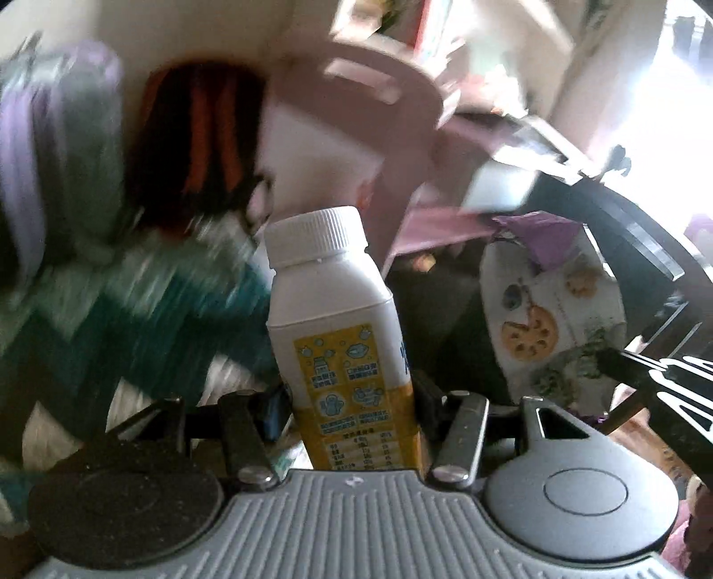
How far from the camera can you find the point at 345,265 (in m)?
0.107

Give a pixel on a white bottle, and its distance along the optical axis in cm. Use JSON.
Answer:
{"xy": [332, 321], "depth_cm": 10.3}

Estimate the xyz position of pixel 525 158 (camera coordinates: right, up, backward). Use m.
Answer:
(0.232, 0.186, -0.380)

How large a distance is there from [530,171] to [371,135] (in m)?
0.238

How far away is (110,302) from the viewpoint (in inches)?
17.63

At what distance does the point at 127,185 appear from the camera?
495 mm

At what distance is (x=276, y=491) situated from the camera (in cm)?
5.6

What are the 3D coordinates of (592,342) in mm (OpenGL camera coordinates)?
(147, -28, -165)

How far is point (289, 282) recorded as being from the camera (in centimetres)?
10.8

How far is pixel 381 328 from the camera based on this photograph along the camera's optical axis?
104 mm

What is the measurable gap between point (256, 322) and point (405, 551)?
496mm

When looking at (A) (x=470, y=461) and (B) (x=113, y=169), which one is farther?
(B) (x=113, y=169)

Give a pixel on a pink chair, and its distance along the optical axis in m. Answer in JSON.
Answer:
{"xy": [366, 116], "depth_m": 0.439}

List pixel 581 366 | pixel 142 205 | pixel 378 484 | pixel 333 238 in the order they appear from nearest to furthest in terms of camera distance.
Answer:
pixel 378 484 → pixel 333 238 → pixel 581 366 → pixel 142 205

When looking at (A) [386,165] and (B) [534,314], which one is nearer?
(B) [534,314]

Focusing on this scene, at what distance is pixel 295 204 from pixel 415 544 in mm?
935

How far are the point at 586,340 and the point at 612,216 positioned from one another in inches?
15.45

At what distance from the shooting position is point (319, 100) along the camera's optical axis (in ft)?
1.695

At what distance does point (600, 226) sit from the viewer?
418 mm
